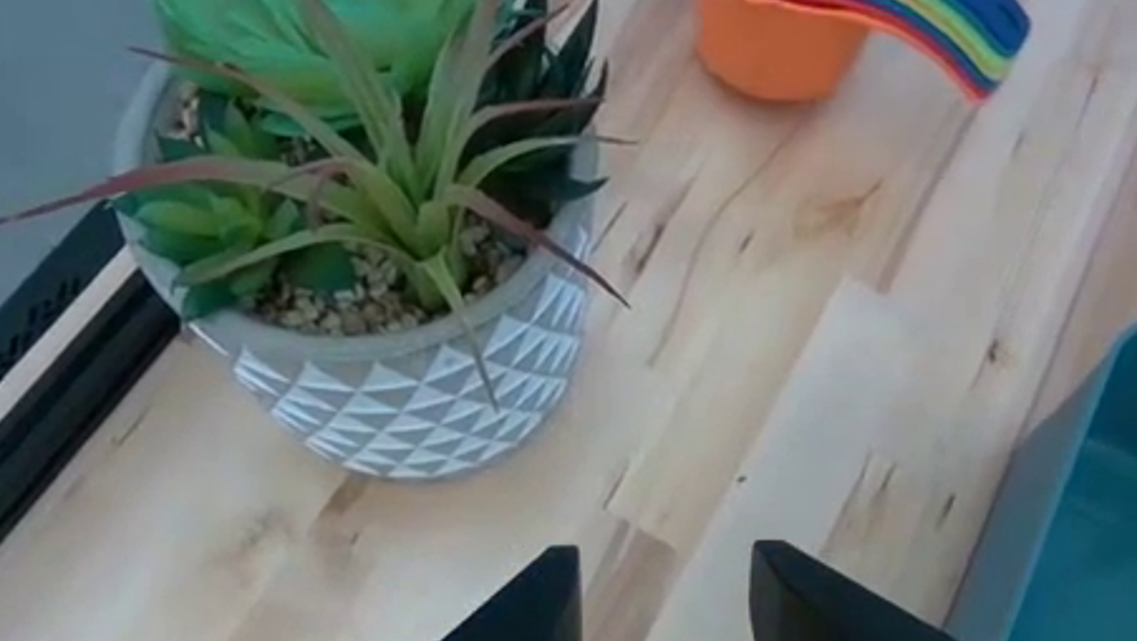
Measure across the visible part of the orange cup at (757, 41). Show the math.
True span ≈ 7.4 cm
Edges: (699, 18), (842, 74)
Span in the image = √((842 - 699)² + (74 - 18)²) = 154 px
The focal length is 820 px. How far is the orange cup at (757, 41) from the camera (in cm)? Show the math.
Depth = focal length · true span / span in the image = 820 · 7.4 / 154 = 39.4 cm
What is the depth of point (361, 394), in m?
0.228
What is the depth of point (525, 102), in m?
0.203
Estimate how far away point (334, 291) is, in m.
0.210
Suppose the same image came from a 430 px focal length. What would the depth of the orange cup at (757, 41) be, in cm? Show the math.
Depth = focal length · true span / span in the image = 430 · 7.4 / 154 = 20.7 cm
